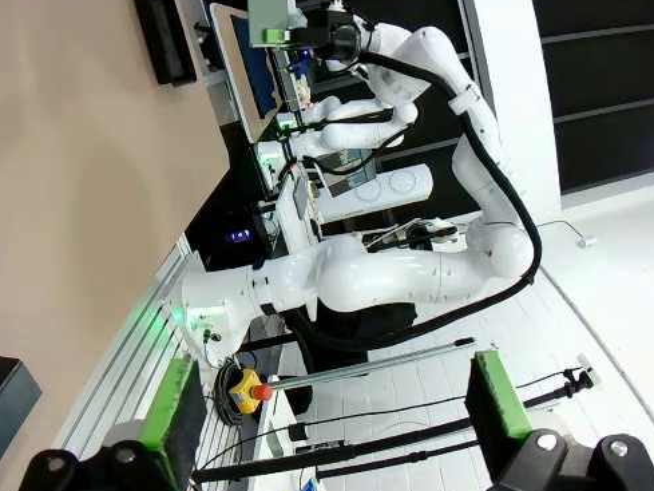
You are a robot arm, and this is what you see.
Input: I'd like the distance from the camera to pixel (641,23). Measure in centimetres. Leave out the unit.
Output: 417
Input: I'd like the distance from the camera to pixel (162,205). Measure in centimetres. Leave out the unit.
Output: 67
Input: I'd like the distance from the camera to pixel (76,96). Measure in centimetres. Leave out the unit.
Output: 48
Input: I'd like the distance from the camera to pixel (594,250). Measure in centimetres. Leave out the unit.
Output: 406
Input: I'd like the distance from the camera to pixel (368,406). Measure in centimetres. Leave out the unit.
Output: 333
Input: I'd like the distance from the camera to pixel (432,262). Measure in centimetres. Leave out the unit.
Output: 91
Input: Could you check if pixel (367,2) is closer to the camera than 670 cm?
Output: yes
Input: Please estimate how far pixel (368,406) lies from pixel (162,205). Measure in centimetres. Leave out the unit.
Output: 297
